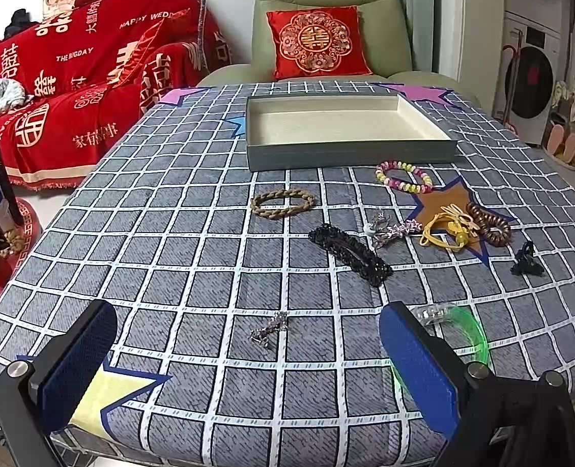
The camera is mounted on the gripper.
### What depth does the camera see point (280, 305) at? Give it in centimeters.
23.5 cm

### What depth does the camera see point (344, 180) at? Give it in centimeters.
36.5 cm

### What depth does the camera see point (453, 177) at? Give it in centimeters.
37.5 cm

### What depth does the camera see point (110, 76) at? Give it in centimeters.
139.1 cm

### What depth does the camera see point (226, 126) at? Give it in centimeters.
50.0 cm

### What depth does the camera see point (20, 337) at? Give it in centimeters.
18.7 cm

